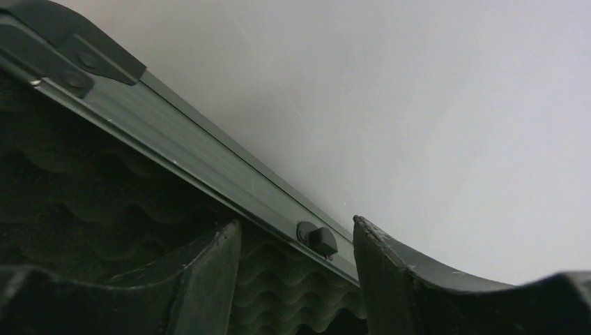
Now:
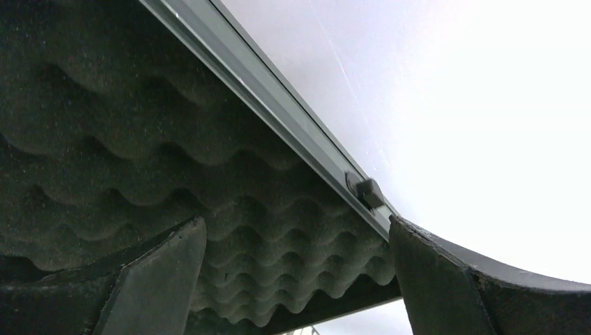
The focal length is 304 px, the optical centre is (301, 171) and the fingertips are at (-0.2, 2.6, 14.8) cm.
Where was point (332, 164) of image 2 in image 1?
[279, 217]
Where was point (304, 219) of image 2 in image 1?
[272, 262]
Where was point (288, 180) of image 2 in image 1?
[248, 230]
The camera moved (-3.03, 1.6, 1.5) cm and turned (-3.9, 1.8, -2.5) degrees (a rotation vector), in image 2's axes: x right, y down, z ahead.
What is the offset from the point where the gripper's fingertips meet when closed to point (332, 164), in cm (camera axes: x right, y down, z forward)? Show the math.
Same point in image 1: (279, 217)
Lens distortion: small
Corrected for the turn = (279, 217) rotated by (3.9, -1.8, 2.5) degrees = (268, 195)
Disparity in x = 268 - 332 = -64 px
Pixels from centre = 268 - 301 = -33 px
Depth = (focal length * move right - pixels from centre * move ahead) / disparity = (304 * (-3.03) - (-33) * 1.5) / (-64) = (-921.12 - (-49.5)) / (-64) = -871.62 / (-64) = 13.6 cm
Right of the camera = (x - centre x) * depth / focal length = (332 - 301) * 13.6 / 304 = 1.4 cm
Down from the camera = (y - centre y) * depth / focal length = (164 - 171) * 13.6 / 304 = -0.3 cm
From the fingertips = (right, down, depth) - fingertips = (1.4, -0.3, 13.6) - (-0.2, 2.6, 14.8) = (1.6, -2.9, -1.2) cm
Between the fingers? no
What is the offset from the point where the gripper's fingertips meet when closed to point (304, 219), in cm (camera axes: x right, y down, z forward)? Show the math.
Same point in image 1: (272, 262)
Lens distortion: small
Corrected for the turn = (272, 262) rotated by (3.9, -1.8, 2.5) degrees = (259, 239)
Disparity in x = 259 - 304 = -45 px
Pixels from centre = 259 - 301 = -42 px
Depth = (focal length * move right - pixels from centre * move ahead) / disparity = (304 * (-3.03) - (-42) * 1.5) / (-45) = (-921.12 - (-63)) / (-45) = -858.12 / (-45) = 19.1 cm
Right of the camera = (x - centre x) * depth / focal length = (304 - 301) * 19.1 / 304 = 0.2 cm
Down from the camera = (y - centre y) * depth / focal length = (219 - 171) * 19.1 / 304 = 3.0 cm
From the fingertips = (right, down, depth) - fingertips = (0.2, 3.0, 19.1) - (-0.2, 2.6, 14.8) = (0.4, 0.4, 4.3) cm
Between the fingers? no
